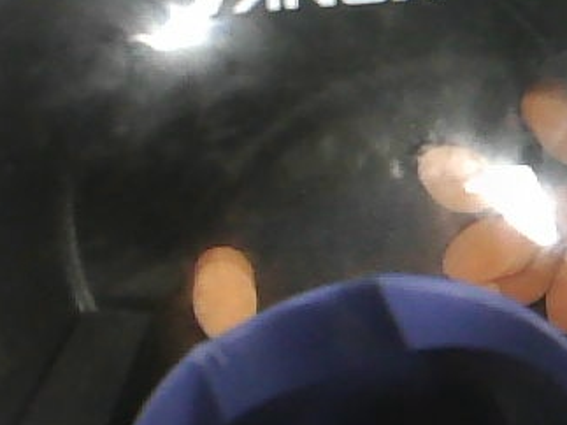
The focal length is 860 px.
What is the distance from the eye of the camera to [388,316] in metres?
0.07

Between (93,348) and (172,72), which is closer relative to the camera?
(93,348)

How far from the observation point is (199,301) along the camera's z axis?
0.640 feet

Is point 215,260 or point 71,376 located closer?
point 71,376

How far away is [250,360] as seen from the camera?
7.7cm

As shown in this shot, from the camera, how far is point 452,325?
0.07m

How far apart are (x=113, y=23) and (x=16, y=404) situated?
8.7 cm

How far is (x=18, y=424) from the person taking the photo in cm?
7.9

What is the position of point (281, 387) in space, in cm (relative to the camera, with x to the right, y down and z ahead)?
(0.0, 1.5, 7.7)

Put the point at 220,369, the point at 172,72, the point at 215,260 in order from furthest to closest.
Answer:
the point at 215,260
the point at 172,72
the point at 220,369

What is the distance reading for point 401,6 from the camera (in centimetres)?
15.6

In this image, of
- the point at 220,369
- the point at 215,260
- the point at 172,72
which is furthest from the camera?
the point at 215,260

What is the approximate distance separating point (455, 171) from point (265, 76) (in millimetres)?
44

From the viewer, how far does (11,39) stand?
0.485 feet

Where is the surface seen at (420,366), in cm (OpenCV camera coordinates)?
(1.2, 1.4, 7.6)

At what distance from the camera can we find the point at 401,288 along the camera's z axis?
0.07 m

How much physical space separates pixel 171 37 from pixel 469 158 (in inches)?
2.52

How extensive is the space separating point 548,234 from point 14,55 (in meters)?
0.10

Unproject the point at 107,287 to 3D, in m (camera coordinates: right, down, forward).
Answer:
(-0.036, 0.015, 0.186)

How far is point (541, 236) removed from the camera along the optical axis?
0.561 feet

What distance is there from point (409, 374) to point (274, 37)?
0.10 meters

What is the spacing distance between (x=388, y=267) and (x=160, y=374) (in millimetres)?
96

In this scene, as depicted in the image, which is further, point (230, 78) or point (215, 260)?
point (215, 260)
